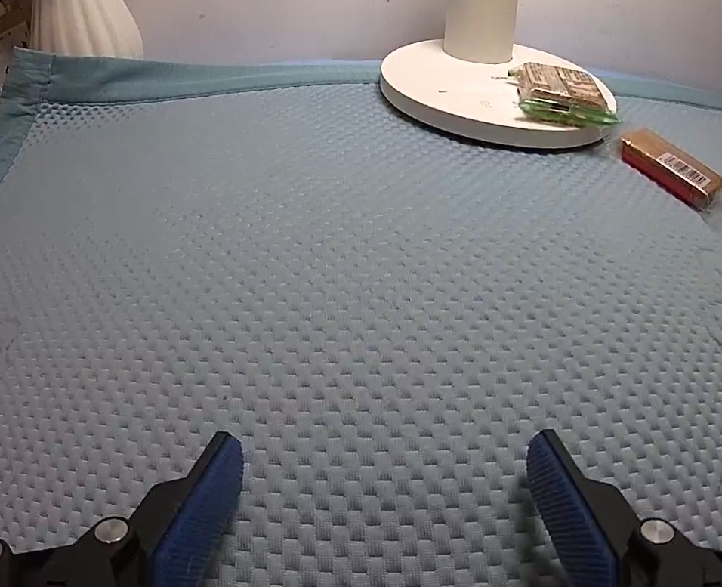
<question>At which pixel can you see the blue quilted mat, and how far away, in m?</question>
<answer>(344, 288), 0.171 m</answer>
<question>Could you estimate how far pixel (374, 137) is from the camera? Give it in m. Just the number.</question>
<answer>0.246</answer>
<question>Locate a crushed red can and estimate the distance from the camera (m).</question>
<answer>can't see any crushed red can</answer>
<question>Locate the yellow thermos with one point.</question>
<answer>not in this picture</answer>
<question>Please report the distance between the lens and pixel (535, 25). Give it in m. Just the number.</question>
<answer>0.340</answer>
